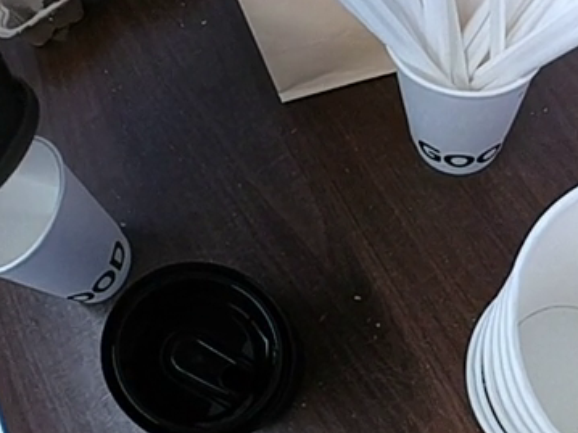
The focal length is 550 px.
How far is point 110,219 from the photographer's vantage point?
36.5 centimetres

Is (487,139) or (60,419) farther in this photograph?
(60,419)

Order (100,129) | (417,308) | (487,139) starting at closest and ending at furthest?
(487,139), (417,308), (100,129)

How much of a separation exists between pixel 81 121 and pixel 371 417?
0.336 meters

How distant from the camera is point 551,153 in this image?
345 millimetres

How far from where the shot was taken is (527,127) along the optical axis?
0.357m

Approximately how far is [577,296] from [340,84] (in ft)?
0.809

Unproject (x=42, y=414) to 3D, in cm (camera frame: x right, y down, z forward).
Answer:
(-17.8, 14.2, 34.9)

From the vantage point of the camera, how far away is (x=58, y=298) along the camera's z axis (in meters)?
0.383

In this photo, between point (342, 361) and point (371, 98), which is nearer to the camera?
point (342, 361)

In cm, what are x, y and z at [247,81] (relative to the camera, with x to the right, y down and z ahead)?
(-3.4, -10.7, 42.4)

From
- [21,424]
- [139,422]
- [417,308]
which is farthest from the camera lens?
[21,424]

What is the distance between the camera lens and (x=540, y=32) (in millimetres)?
211

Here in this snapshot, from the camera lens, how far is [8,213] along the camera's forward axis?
28.2 cm

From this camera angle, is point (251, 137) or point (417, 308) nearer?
point (417, 308)

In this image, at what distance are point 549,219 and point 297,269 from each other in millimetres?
229

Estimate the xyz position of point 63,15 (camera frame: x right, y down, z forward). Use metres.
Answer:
(-0.225, -0.196, 0.484)

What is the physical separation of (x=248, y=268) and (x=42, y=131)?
0.243 m

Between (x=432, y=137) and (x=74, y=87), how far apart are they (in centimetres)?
32.8

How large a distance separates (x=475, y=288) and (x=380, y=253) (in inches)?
2.54

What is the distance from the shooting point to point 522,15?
0.247m

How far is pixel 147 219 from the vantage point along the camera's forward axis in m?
0.393

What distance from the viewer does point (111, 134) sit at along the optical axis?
0.433 meters
